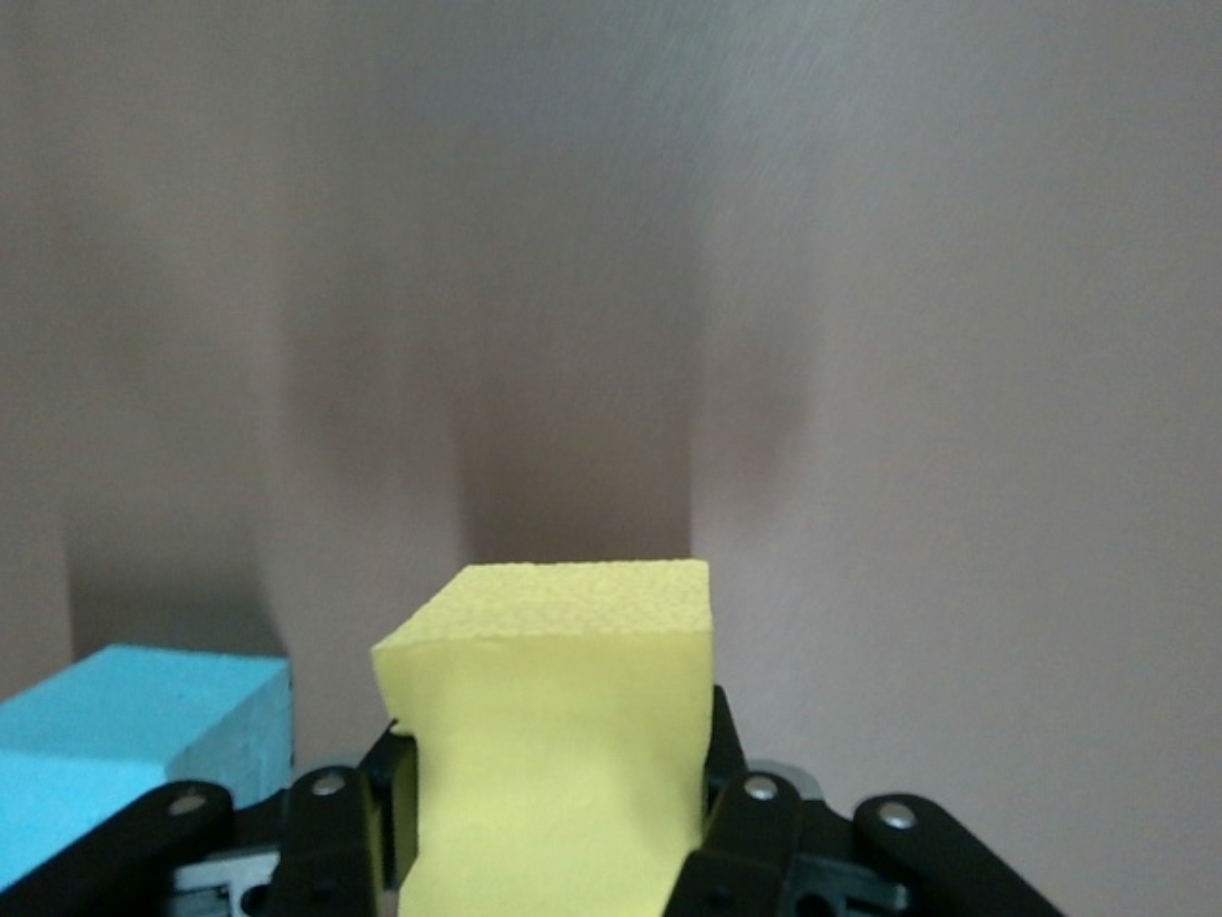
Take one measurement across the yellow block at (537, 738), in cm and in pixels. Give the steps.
Actual size ≈ 4.9 cm
Edge pixels: (417, 738), (707, 738)
Size in the image = 707 - 417 = 290 px
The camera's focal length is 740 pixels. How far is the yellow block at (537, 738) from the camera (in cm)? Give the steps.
Distance from the camera = focal length × actual size / size in the image = 740 × 4.9 / 290 = 12.5 cm
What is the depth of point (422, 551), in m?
0.22
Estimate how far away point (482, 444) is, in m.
0.21
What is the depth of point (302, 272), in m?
0.21
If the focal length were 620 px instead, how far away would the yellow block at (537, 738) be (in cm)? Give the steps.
Distance from the camera = focal length × actual size / size in the image = 620 × 4.9 / 290 = 10.5 cm
